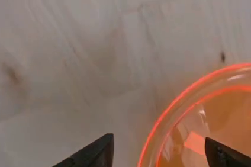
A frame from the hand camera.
Measured at the fingertips, my distance to the orange plate at <232, 142> is 7.5 centimetres.
